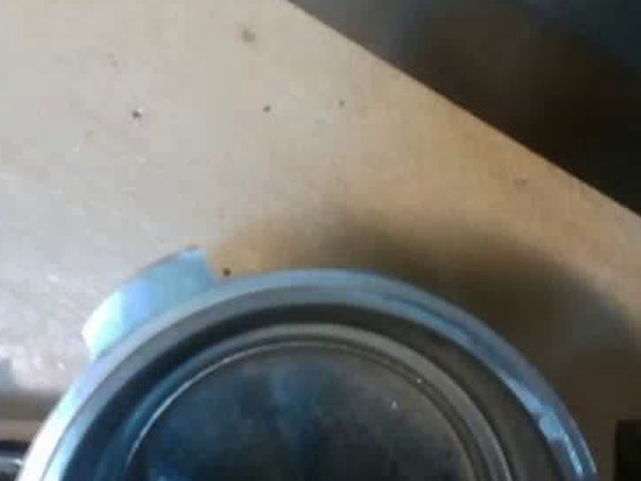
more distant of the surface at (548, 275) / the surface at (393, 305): The surface at (548, 275).
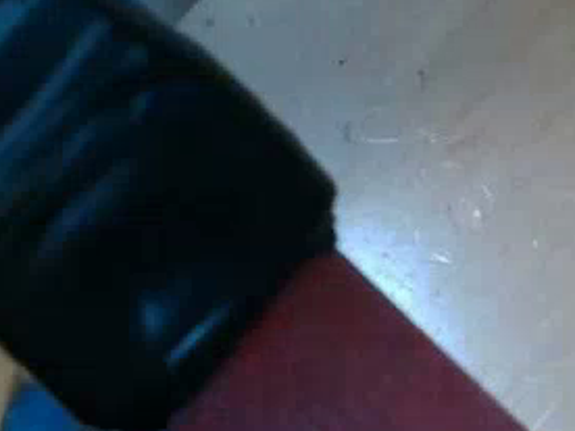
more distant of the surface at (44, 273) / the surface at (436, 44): The surface at (436, 44).
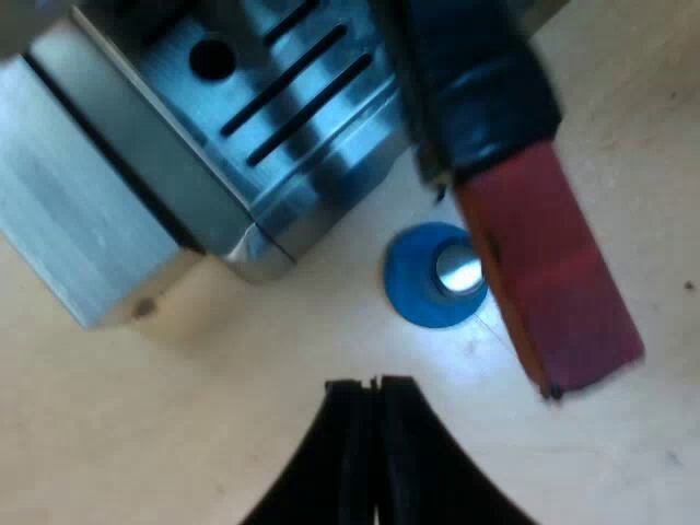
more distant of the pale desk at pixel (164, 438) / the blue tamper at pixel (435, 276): The pale desk.
